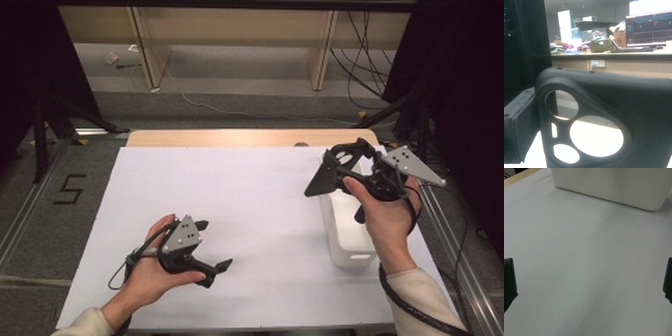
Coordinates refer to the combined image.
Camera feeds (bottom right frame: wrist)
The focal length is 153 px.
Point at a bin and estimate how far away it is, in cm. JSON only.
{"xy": [614, 185], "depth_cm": 30.8}
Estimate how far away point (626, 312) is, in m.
0.176
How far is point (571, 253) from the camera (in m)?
0.241
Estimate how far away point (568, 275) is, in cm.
21.4
